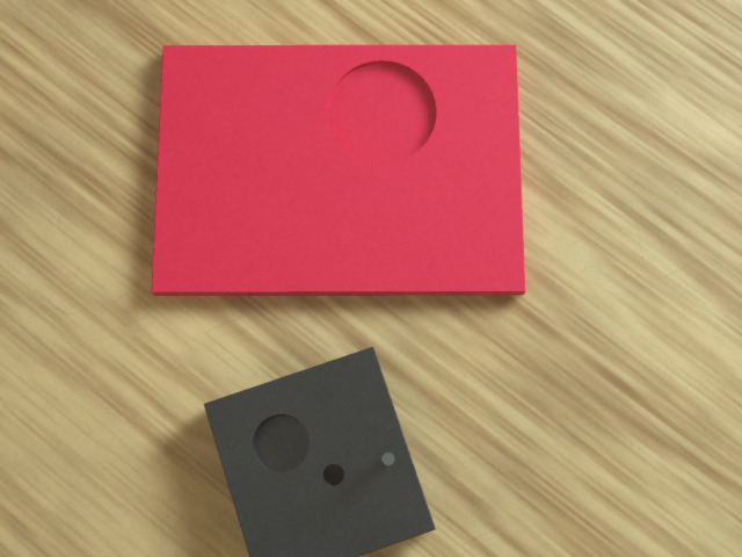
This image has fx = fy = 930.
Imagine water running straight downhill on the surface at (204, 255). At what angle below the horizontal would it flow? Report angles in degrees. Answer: 0
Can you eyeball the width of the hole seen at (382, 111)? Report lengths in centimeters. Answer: 5
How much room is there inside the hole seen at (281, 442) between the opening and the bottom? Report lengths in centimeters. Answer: 1
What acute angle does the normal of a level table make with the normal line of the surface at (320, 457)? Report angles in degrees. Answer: 0
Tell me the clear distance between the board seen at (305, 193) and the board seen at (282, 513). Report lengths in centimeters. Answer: 3
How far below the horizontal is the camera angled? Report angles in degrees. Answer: 78
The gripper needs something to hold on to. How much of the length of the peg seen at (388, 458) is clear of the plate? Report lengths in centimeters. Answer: 2
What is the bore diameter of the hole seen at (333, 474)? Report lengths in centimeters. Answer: 1
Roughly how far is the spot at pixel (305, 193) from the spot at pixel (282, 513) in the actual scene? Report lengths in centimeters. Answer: 15
